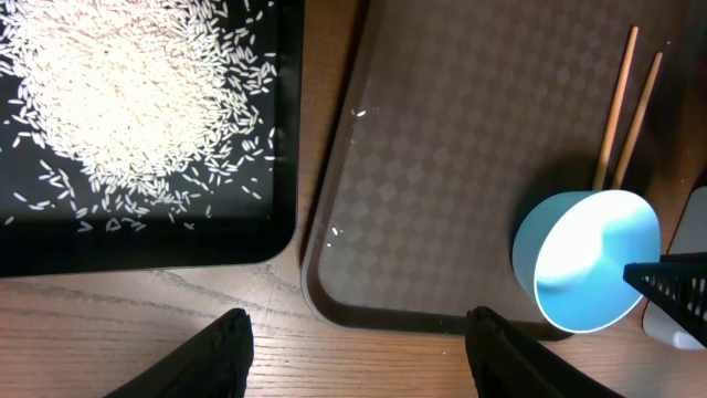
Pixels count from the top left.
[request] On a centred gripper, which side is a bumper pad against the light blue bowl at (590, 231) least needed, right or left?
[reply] left
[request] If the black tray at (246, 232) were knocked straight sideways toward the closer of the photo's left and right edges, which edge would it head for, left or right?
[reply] left
